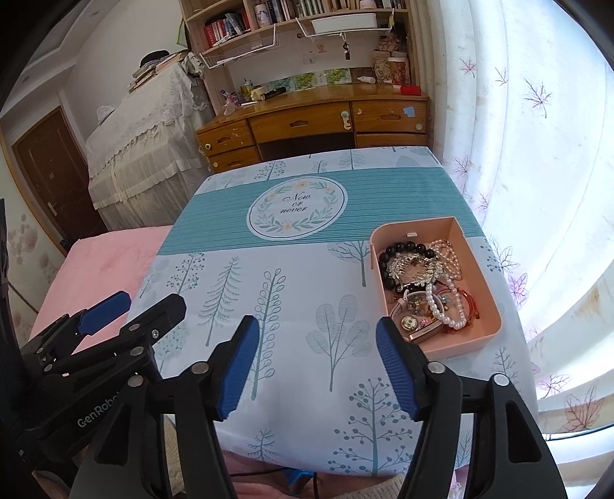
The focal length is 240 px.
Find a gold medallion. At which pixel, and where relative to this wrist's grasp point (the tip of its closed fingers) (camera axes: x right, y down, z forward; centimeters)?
(407, 321), offset (10.5, 3.1, 12.5)

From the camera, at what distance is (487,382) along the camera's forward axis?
62 millimetres

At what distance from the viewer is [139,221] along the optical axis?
148.1 cm

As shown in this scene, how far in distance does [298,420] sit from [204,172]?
1.443 m

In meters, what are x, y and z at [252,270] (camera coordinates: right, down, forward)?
(-0.103, 0.011, 0.366)

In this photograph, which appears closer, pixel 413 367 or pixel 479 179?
pixel 413 367

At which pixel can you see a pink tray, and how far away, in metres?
(475,270), 0.244 metres

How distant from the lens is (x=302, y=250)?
373 millimetres

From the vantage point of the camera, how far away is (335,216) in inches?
16.19

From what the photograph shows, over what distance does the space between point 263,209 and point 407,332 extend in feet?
1.197

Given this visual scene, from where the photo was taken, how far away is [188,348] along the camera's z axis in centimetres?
29.5

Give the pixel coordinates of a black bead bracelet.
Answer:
(399, 250)

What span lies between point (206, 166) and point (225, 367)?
149.3cm

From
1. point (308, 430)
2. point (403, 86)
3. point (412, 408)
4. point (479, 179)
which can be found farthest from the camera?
point (403, 86)

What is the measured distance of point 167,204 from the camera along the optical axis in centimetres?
133.5

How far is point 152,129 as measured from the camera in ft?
3.300

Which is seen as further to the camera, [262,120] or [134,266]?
[262,120]

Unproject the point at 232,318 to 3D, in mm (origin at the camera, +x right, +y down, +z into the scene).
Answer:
(-122, 78, 316)

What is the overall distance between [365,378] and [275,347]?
0.116 meters

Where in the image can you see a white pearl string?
[441,307]

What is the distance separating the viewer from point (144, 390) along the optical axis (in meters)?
0.057
